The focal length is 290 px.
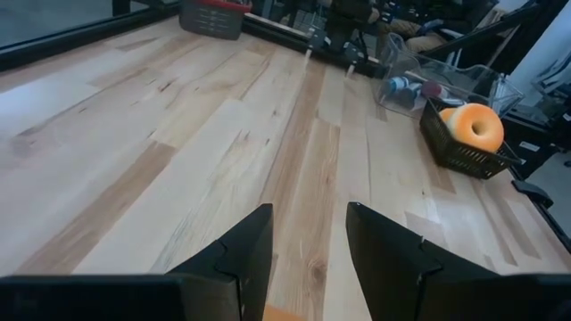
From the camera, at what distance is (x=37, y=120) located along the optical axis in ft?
0.930

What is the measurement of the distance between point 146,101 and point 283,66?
30.4 centimetres

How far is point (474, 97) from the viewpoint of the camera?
0.525 metres

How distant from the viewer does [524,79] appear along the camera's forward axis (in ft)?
12.664

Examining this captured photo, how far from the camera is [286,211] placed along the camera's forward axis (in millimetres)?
286

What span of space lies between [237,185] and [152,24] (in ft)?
1.496

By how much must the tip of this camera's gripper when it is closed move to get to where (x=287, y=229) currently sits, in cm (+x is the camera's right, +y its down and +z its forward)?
(-1.0, 4.3, 16.0)

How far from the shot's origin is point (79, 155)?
0.870 ft

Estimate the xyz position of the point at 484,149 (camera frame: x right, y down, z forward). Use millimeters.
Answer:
(283, -20, 411)

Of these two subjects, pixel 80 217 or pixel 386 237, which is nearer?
pixel 386 237

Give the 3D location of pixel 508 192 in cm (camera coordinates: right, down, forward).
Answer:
(34.9, 4.5, 45.0)

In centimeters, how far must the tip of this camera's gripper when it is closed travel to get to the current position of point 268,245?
2.6

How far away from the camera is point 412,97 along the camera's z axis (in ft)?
1.837

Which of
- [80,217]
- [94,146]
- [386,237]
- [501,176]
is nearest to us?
[386,237]

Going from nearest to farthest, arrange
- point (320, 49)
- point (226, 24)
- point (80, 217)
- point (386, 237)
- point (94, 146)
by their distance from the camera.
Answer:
point (386, 237)
point (80, 217)
point (94, 146)
point (226, 24)
point (320, 49)

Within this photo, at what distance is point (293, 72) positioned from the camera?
0.576 m

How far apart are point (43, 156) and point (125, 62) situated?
0.222 meters

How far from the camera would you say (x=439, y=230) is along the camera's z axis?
0.331 metres

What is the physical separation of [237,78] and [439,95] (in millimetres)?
392

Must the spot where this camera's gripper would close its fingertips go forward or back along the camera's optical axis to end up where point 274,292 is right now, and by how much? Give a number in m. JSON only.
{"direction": "forward", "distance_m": 0.109}

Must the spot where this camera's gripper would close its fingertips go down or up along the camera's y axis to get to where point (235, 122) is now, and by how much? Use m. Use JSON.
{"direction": "up", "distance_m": 0.073}

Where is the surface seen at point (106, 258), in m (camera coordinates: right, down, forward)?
(-0.128, 0.067, 0.202)

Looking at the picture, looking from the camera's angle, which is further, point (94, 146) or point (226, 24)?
point (226, 24)

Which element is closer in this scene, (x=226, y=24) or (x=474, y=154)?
(x=474, y=154)

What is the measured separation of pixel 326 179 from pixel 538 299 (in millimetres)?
309

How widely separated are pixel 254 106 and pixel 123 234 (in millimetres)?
262

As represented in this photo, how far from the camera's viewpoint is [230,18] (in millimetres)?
588
